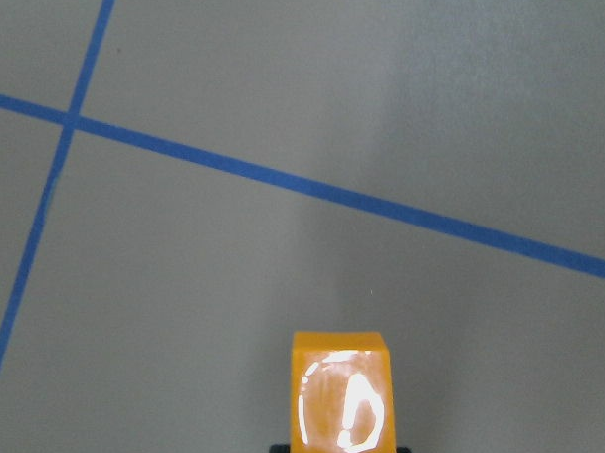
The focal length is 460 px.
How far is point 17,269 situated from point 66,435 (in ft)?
0.392

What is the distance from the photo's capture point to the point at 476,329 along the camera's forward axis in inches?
10.45

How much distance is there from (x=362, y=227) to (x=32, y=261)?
0.232 metres

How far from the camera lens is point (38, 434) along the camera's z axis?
31.4cm

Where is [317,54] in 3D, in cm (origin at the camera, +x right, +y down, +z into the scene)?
(1.0, -11.0, 29.3)

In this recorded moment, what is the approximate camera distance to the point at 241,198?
0.297 m

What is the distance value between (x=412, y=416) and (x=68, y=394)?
227 mm

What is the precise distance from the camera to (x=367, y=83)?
286mm

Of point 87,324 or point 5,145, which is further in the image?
point 5,145

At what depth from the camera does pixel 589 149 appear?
0.852ft

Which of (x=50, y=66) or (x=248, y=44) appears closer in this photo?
(x=248, y=44)

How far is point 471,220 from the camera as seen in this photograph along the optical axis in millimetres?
270

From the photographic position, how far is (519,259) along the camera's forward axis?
0.263m

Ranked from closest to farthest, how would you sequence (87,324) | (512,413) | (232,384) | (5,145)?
(512,413)
(232,384)
(87,324)
(5,145)

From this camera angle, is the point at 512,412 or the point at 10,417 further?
the point at 10,417

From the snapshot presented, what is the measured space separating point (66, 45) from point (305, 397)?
0.311 metres

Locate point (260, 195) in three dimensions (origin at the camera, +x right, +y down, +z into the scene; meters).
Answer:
(-0.027, -0.020, 0.295)

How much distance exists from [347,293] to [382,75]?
0.137m

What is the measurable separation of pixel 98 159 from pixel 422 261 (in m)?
0.228

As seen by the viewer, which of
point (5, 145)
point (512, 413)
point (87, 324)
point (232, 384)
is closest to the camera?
point (512, 413)

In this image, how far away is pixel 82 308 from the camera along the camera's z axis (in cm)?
31.4

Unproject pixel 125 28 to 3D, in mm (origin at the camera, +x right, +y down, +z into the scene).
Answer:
(-124, -139, 321)

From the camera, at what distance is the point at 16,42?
1.108 feet
